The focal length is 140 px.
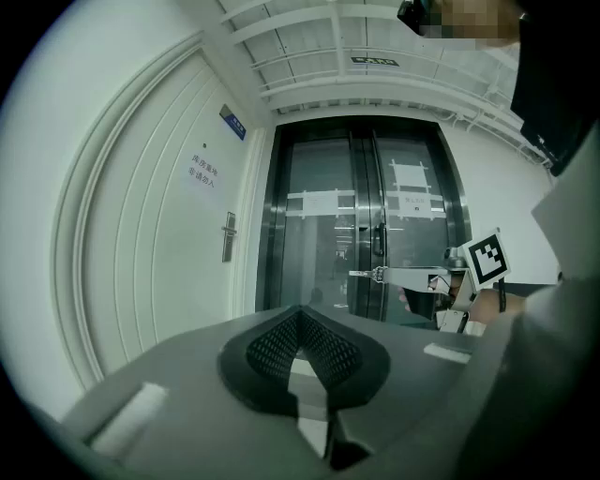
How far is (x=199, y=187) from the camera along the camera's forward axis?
25.01 inches

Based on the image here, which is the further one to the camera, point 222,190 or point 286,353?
point 222,190

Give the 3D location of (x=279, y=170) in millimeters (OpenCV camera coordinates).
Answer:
(-201, -683, 1356)

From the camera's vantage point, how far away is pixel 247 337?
6.2 centimetres

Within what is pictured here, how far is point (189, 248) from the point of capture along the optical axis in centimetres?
60.8

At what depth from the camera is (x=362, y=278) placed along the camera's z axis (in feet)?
3.50

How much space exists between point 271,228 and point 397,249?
3.590 ft

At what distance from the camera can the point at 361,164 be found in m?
1.18

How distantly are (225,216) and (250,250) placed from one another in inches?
13.85

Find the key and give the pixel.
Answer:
[364, 274]

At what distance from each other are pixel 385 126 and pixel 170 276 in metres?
2.15

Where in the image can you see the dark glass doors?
(366, 234)

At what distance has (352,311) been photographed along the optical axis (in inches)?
40.90

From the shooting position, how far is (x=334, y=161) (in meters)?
1.28

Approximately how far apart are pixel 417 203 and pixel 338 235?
0.77 metres

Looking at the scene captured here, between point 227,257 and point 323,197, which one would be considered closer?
point 227,257

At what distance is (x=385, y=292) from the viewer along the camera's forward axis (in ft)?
3.25

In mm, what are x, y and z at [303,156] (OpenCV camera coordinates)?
(39, -857, 1375)

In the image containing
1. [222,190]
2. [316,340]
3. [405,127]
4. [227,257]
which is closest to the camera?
[316,340]
